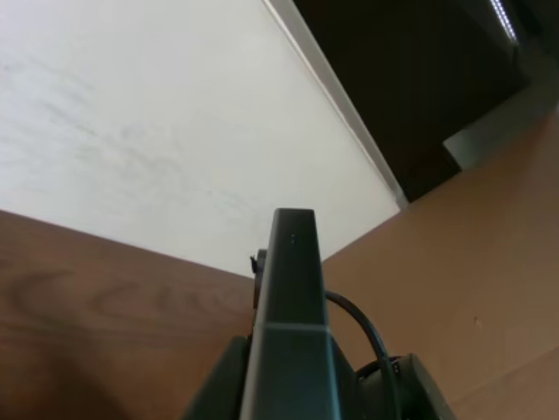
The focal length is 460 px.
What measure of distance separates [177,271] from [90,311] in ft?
0.786

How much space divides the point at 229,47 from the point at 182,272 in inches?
17.31

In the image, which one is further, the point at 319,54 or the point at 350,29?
the point at 350,29

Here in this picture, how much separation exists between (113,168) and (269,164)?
0.768 ft

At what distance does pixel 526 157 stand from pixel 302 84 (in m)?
0.705

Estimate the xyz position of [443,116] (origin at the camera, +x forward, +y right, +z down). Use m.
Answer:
(0.957, 0.342, -0.197)

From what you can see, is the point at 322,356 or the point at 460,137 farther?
the point at 460,137

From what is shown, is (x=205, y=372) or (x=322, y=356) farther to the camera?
(x=205, y=372)

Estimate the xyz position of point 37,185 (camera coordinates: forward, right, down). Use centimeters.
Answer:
(50.0, -26.2, -2.6)

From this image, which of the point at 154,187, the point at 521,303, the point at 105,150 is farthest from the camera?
the point at 521,303

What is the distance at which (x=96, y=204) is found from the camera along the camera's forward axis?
57.3cm

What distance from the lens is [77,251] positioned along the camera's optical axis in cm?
57.6

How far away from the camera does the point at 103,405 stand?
477mm

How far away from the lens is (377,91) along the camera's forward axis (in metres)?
0.759

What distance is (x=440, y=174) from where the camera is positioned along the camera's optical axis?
3.582ft

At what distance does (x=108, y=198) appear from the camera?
1.892ft

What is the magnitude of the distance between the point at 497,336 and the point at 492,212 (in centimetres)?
26.8

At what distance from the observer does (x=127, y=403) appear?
506 millimetres

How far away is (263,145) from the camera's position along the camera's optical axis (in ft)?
2.101

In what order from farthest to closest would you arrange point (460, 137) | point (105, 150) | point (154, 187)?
point (460, 137), point (154, 187), point (105, 150)

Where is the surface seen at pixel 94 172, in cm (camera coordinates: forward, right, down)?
(52.5, -21.0, -4.2)

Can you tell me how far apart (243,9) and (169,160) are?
0.694 feet

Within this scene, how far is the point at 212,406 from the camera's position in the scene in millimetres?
66
